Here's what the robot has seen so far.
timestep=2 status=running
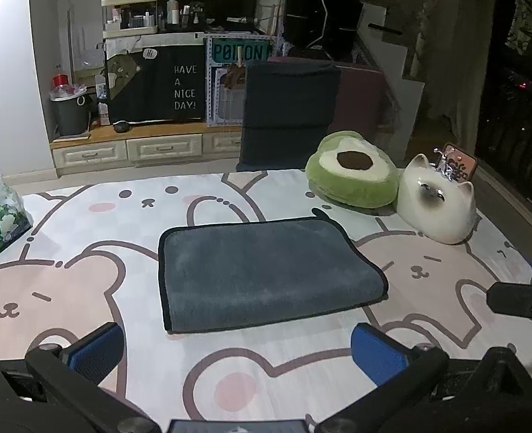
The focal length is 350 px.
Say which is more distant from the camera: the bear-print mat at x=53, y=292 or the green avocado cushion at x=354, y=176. The green avocado cushion.
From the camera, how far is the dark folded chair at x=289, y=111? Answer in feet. Around 4.3 feet.
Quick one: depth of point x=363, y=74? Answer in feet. Around 6.4 feet.
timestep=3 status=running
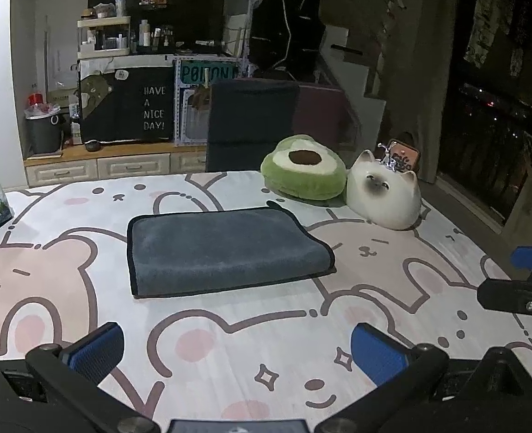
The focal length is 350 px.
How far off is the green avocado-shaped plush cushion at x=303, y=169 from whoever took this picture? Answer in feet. Around 2.2 feet.
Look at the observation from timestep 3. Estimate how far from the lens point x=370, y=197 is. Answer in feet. Around 2.2 feet.
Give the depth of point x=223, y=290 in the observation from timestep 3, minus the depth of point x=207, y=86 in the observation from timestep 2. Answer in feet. -5.0 feet.
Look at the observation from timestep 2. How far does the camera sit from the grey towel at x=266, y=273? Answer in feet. Around 1.5 feet.
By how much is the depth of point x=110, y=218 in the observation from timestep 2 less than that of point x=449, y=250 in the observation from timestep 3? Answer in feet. 0.3 feet.
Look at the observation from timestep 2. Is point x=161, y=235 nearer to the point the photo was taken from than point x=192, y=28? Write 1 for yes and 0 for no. 1
